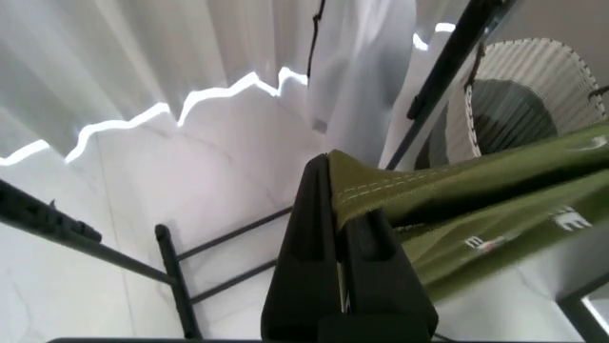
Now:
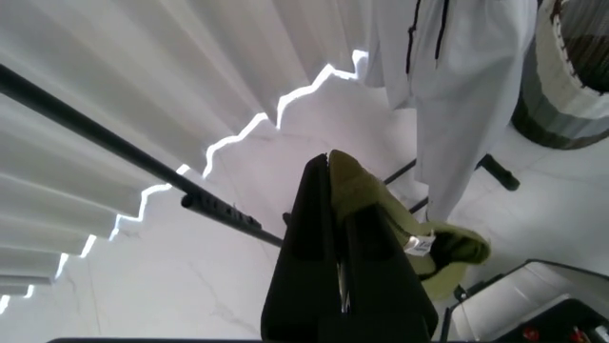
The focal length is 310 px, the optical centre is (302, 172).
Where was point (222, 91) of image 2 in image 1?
[115, 63]
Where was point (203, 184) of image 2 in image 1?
[64, 169]
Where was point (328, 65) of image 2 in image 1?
[253, 73]
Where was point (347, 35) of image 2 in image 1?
[278, 50]
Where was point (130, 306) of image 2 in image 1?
out of view
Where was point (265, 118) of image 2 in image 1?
[166, 110]
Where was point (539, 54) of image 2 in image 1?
[449, 118]
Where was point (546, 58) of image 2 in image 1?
[455, 123]
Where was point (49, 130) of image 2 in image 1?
out of view
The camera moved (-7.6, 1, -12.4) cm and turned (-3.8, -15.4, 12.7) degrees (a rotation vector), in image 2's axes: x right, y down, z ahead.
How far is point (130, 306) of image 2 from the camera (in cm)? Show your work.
Same point in image 1: out of view, so can't triangulate
Depth ≈ 129.9 cm
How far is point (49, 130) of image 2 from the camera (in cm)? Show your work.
Same point in image 1: out of view, so can't triangulate
Depth ≈ 97.4 cm
